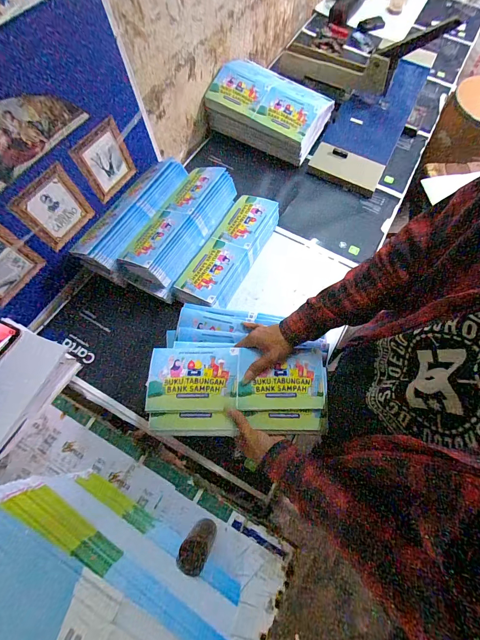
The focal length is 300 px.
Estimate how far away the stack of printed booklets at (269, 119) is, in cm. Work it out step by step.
Opposite edges: (209, 85), (320, 135)
True size ≈ 35.7 cm
Size in the image = √((320 - 209)² + (135 - 85)²) = 122 px
Depth = focal length × true size / size in the image = 300 × 35.7 / 122 = 87.8 cm
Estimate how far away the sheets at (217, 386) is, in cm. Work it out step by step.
Opposite edges: (145, 391), (326, 391)
True size ≈ 32.3 cm
Size in the image = 326 - 145 = 181 px
Depth = focal length × true size / size in the image = 300 × 32.3 / 181 = 53.5 cm
